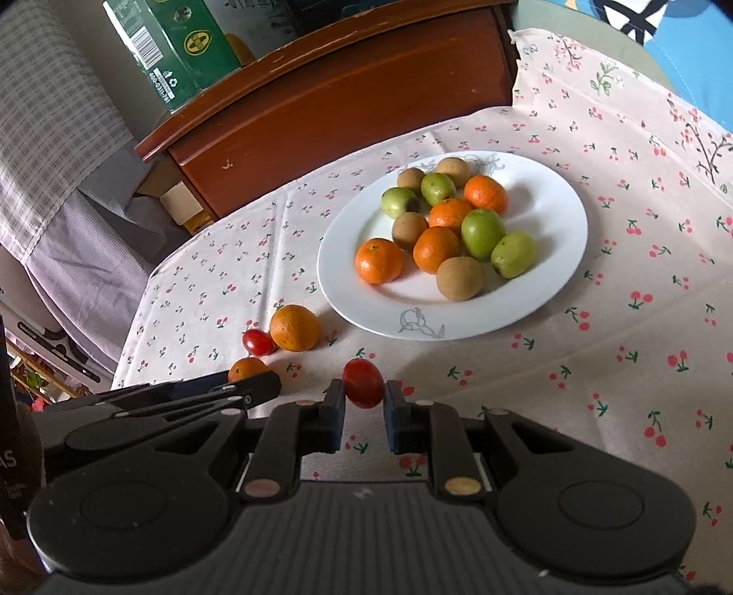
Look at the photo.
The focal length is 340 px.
(1) Report the depth value at point (x=587, y=124). Reply in plain English.
Solution: I'd estimate 0.234 m.
(2) Report the depth value at point (x=231, y=277). Reply in plain English.
Solution: I'd estimate 0.343 m.
(3) Report the depth value at point (x=507, y=106). Reply in plain English.
Solution: I'd estimate 0.333 m.
(4) Report the depth value at point (x=403, y=69). Reply in plain English.
Solution: I'd estimate 0.313 m.
(5) Report the depth value at point (x=244, y=74). Reply in plain English.
Solution: I'd estimate 0.287 m.
(6) Report the depth value at point (x=226, y=304). Reply in plain English.
Solution: I'd estimate 0.315 m.
